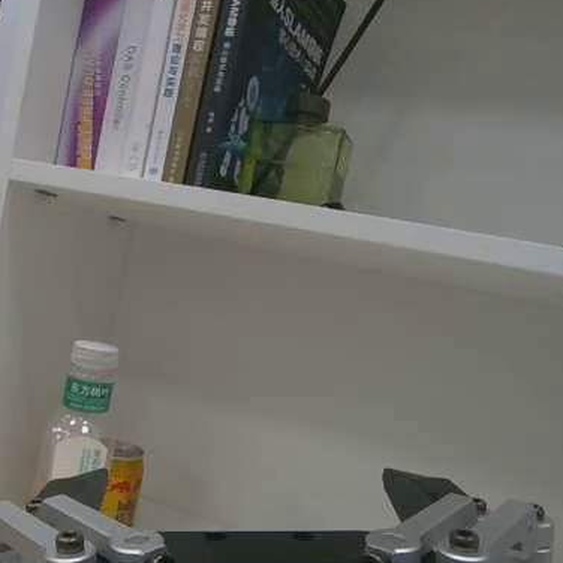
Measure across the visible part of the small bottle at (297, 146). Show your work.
Real span ≈ 9.3 cm
Edges: (250, 137), (349, 157)
Apparent span = sqrt((349 - 250)^2 + (157 - 137)^2) = 101 px
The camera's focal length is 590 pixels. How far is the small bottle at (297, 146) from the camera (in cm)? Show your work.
Distance from the camera = focal length * real span / apparent span = 590 * 9.3 / 101 = 54.3 cm
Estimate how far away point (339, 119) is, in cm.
64.2
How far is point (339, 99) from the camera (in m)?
0.641
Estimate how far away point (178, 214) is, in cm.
49.6
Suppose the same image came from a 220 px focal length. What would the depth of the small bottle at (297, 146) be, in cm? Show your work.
Distance from the camera = focal length * real span / apparent span = 220 * 9.3 / 101 = 20.3 cm
